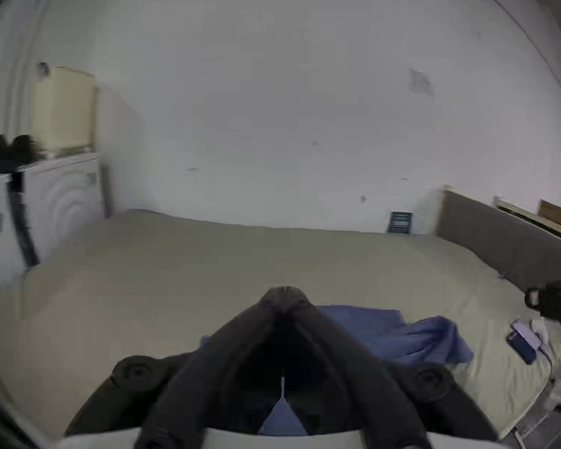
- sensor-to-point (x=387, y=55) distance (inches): 33
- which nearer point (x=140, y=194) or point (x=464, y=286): point (x=464, y=286)
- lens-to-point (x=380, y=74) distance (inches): 35
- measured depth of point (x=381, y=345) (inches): 17
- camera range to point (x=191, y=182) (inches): 43
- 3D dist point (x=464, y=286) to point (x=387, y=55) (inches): 50
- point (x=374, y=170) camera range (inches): 44
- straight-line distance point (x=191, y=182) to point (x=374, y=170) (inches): 41
